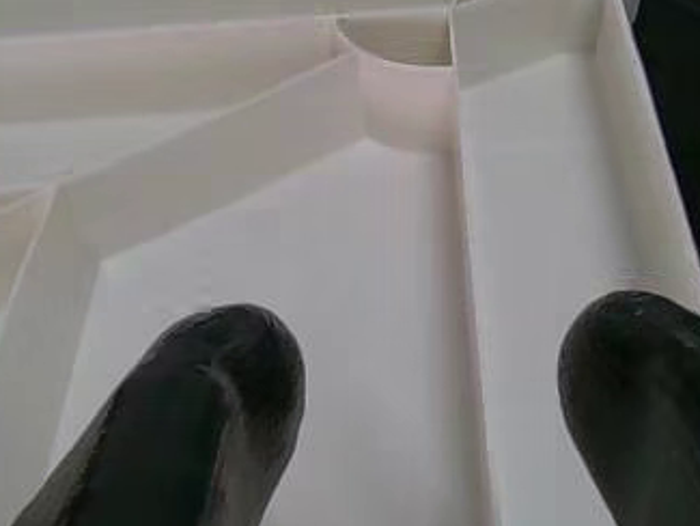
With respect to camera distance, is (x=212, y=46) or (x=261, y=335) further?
(x=212, y=46)

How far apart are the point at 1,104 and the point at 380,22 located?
0.407ft

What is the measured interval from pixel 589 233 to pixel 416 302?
0.156 ft

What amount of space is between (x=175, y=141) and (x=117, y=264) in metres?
0.037

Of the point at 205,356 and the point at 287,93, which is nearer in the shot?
the point at 205,356

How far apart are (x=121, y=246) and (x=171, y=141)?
0.032 metres

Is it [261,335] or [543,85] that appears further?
[543,85]

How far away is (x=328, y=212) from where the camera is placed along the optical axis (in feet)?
0.813

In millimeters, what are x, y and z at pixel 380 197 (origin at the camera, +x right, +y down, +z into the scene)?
(8, -19, 250)

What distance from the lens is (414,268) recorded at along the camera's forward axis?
23.1cm

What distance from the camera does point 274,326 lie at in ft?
0.317

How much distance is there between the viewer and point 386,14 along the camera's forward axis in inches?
10.70

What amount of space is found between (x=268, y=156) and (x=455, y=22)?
69 millimetres

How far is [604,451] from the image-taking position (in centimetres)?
9.1

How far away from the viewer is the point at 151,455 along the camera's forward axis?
0.068 meters

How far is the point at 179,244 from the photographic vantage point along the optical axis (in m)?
0.245

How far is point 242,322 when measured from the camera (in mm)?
93

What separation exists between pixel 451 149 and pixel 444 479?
11.0 centimetres

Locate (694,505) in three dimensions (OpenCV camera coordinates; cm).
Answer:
(2.8, 2.0, 7.1)

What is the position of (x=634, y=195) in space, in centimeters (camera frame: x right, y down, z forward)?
(7.4, -1.8, 23.0)

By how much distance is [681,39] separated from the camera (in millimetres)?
317
